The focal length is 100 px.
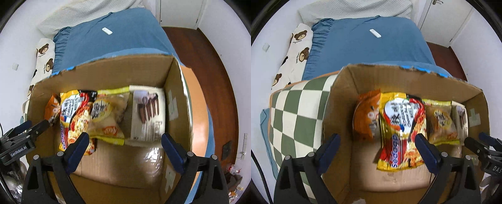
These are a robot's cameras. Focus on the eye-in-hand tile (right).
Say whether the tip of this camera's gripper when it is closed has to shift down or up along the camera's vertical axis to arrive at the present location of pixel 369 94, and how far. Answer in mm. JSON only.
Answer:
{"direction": "up", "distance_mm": 55}

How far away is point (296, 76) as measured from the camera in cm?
52.2

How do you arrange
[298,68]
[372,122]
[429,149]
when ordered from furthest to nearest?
[298,68] → [372,122] → [429,149]

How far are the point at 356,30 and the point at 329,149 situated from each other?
97.0 centimetres

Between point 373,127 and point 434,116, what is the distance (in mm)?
121

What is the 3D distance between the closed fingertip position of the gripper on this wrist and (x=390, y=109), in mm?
53

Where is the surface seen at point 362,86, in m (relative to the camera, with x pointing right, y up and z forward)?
(-0.025, 0.035, 0.166)

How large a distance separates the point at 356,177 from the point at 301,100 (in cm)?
22.4

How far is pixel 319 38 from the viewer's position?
2.066ft

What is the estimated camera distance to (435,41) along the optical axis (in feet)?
3.89

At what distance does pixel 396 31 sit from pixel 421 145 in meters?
0.98

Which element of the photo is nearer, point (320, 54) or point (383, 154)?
point (383, 154)

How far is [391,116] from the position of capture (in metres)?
0.16

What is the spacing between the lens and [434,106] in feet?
0.60

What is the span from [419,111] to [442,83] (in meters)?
0.07

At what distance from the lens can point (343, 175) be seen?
0.13 metres

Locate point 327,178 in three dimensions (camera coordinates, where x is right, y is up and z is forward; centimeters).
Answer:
(-6.2, -9.0, 8.3)

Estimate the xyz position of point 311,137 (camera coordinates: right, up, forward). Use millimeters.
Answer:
(-150, -71, 177)

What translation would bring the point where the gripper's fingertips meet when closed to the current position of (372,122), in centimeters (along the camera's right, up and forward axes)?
(-0.7, 1.0, 2.1)

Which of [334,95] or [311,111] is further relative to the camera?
[311,111]

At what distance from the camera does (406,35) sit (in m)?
0.70

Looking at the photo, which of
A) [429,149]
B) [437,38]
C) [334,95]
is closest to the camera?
[429,149]

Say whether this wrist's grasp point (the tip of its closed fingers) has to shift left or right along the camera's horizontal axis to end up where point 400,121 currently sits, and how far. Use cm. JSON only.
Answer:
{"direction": "right", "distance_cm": 3.9}

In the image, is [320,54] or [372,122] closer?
[372,122]

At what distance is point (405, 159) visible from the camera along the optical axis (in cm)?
14.2

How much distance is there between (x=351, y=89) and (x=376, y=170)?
0.16 m

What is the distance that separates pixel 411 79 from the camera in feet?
0.47
